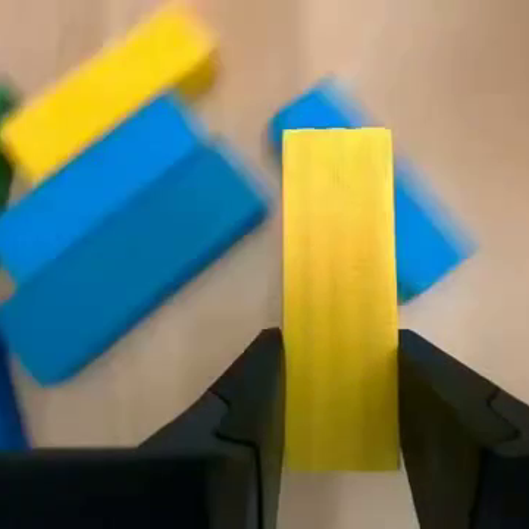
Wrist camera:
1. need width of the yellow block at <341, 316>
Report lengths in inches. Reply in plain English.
The yellow block at <341, 316>: about 0.9 inches.
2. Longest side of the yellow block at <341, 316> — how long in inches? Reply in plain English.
It's 2.7 inches long.
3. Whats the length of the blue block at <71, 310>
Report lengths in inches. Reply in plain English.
Roughly 3.5 inches at its longest.
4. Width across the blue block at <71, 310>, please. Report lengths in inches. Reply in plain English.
1.2 inches, roughly.
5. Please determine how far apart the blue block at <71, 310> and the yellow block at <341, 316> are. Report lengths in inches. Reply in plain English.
Somewhere around 3.7 inches.
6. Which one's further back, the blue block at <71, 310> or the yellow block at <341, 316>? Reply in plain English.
The more distant is the blue block.
